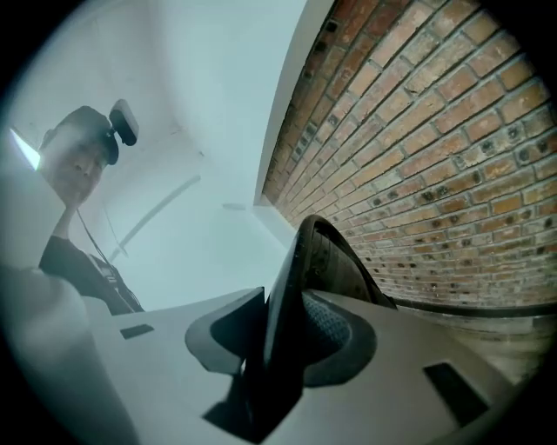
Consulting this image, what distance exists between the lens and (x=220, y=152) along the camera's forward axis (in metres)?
0.892

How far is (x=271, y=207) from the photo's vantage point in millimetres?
1259

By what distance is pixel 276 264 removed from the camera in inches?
46.52

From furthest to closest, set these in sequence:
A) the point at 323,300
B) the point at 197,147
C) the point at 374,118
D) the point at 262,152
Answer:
1. the point at 197,147
2. the point at 262,152
3. the point at 374,118
4. the point at 323,300

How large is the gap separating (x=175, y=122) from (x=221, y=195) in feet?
4.376

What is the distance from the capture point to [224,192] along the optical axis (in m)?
1.239

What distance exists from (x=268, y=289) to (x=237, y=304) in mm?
1195

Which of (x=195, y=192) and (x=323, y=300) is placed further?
(x=195, y=192)

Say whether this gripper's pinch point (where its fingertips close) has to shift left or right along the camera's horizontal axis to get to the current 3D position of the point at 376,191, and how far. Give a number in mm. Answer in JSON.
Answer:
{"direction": "right", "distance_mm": 370}

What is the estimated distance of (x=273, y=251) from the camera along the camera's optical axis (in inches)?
47.23

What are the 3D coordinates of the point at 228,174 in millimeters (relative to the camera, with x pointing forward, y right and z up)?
(1100, -482, 459)

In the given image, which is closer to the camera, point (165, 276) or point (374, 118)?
point (374, 118)

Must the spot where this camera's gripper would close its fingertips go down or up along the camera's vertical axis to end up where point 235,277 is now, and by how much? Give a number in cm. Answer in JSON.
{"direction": "down", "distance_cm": 43.1}

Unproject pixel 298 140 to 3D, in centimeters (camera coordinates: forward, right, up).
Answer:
(53.5, 7.7, 38.6)

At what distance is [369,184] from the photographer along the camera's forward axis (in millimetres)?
435

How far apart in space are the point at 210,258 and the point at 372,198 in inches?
50.09

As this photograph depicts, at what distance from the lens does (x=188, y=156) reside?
122.7 centimetres

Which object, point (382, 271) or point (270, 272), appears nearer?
point (382, 271)

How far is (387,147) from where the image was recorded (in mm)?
298

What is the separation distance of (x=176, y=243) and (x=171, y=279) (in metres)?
0.344

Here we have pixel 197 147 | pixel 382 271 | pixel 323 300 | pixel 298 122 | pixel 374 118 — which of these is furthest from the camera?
pixel 197 147

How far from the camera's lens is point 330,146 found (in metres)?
0.448

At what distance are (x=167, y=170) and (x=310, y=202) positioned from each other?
1580 millimetres

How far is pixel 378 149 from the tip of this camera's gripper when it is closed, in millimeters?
482

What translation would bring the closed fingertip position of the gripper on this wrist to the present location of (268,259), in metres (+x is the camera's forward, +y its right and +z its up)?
(1.074, -0.112, -0.272)

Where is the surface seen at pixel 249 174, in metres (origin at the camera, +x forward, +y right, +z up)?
(0.801, -0.207, 0.326)

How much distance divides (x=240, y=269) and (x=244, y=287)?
0.535ft
